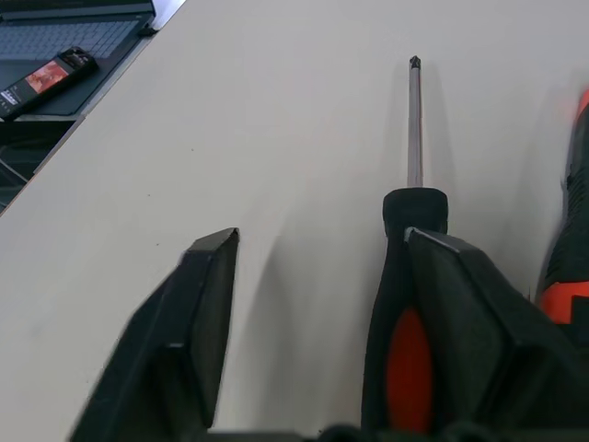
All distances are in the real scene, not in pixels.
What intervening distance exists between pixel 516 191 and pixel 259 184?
94 millimetres

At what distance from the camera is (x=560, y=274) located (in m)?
0.10

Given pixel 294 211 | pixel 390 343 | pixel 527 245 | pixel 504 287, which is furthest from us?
pixel 294 211

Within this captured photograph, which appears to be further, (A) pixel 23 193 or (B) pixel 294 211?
(A) pixel 23 193

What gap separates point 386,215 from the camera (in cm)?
11.3

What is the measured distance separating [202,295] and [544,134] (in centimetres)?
13.9

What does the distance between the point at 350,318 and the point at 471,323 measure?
0.153 ft

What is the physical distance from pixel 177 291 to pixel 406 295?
0.06m

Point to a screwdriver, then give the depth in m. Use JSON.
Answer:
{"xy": [412, 207], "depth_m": 0.110}

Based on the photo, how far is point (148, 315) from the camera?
0.07 meters

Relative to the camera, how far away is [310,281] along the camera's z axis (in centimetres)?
12.0

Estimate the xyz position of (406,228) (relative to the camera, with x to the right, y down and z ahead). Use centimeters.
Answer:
(3.3, 0.2, 10.8)

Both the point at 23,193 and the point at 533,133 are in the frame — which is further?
the point at 23,193

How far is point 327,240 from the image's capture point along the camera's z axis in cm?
12.7

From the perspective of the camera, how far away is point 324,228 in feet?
0.43

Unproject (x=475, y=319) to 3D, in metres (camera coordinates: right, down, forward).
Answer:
(0.033, 0.018, 0.067)

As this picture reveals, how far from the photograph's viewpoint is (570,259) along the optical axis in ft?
0.35

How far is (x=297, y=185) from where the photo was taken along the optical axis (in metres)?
0.14
